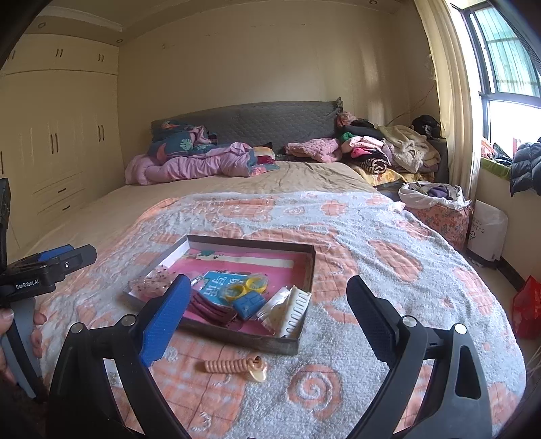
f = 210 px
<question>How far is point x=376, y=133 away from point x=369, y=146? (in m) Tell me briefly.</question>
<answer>Roughly 0.25m.</answer>
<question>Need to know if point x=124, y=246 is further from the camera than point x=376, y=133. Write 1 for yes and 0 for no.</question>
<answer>0</answer>
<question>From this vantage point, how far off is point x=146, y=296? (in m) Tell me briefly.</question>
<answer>Close to 0.28m.</answer>
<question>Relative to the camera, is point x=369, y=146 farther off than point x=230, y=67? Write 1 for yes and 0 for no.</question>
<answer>0</answer>
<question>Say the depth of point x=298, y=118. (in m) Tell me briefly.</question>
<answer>Approximately 1.88m.</answer>
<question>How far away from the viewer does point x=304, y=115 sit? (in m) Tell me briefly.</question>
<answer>Maybe 1.86m.</answer>
